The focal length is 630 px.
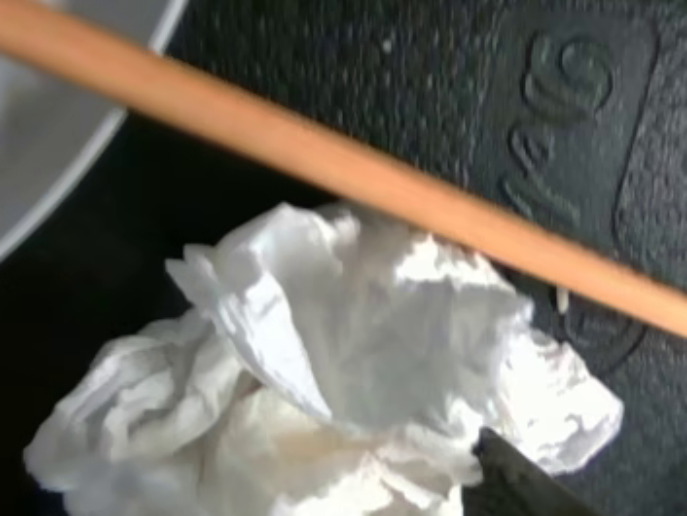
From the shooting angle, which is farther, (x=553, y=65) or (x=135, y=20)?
(x=553, y=65)

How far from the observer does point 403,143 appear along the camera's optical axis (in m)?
0.104

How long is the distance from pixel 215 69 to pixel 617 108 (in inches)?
2.60

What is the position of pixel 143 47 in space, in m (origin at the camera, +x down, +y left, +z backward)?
(-0.024, 0.023, -0.069)

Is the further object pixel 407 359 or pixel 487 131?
pixel 487 131

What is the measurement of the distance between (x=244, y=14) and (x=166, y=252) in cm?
4.0

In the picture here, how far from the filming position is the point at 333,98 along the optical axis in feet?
0.329

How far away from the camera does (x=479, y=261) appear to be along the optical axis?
8.8cm

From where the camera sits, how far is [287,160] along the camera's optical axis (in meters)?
0.075

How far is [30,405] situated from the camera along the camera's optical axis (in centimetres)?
10.9

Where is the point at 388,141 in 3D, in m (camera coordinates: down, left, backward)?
(-0.019, -0.007, -0.104)

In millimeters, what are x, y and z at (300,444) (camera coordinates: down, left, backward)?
(25, 6, -84)

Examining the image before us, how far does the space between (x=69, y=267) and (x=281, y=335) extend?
4.3 centimetres

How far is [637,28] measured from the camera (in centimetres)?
10.3

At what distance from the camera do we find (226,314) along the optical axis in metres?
0.082

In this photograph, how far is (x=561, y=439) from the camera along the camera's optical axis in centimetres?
10.0

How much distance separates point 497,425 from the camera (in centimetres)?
9.3

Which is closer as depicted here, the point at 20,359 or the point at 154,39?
the point at 154,39

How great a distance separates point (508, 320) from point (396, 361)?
0.049 feet
